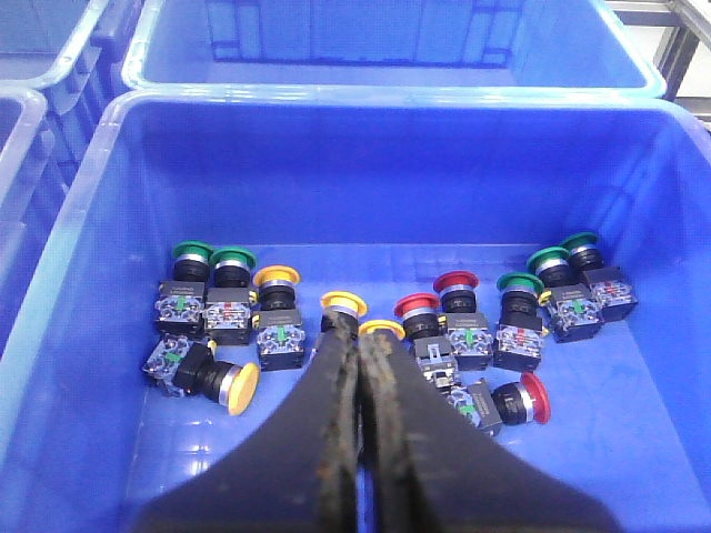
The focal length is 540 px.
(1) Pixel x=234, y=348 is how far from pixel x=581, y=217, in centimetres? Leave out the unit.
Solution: 32.9
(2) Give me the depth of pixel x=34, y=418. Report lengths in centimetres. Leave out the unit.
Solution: 25.0
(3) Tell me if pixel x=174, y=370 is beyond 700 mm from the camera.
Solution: no
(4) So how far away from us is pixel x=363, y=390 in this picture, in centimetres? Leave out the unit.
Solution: 10.6
